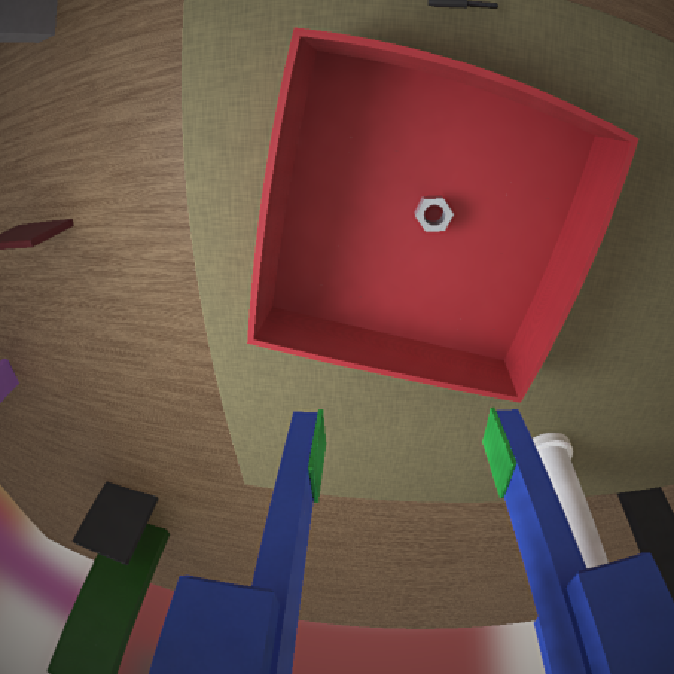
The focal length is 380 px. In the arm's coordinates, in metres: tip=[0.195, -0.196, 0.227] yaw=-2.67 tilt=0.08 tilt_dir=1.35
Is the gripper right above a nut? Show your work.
Nut: at (441, 220)
Where the gripper would land: (398, 198)
Offset right in the image ≈ 0.042 m
Offset up in the image ≈ -0.018 m
Image right, in the arm's axes = (cos(yaw), sin(yaw)) = (cos(-2.67), sin(-2.67)) = (-0.891, -0.454)
Image up, in the arm's axes = (-sin(yaw), cos(yaw)) = (0.454, -0.891)
Move = offset right * image right + offset up * image up = 0.042 * (-0.891, -0.454) + (-0.018) * (0.454, -0.891) = (-0.046, -0.003) m
New position = tip + move = (0.195, -0.196) + (-0.046, -0.003) = (0.149, -0.199) m
Distance to move = sqrt((-0.046)^2 + (-0.003)^2) = 0.046 m
Lined up (within 0.02 m)? 0.046 >= 0.02, so no
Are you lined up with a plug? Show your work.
Plug: at (459, 3)
Where the gripper would land: (398, 198)
Offset right in the image ≈ 0.053 m
Offset up in the image ≈ 0.199 m
Image right, in the arm's axes = (cos(yaw), sin(yaw)) = (cos(-2.67), sin(-2.67)) = (-0.891, -0.454)
Image up, in the arm's axes = (-sin(yaw), cos(yaw)) = (0.454, -0.891)
Move = offset right * image right + offset up * image up = 0.053 * (-0.891, -0.454) + 0.199 * (0.454, -0.891) = (0.043, -0.201) m
New position = tip + move = (0.195, -0.196) + (0.043, -0.201) = (0.238, -0.397) m
Distance to move = sqrt(0.043^2 + (-0.201)^2) = 0.206 m
Lined up (within 0.02 m)? 0.206 >= 0.02, so no
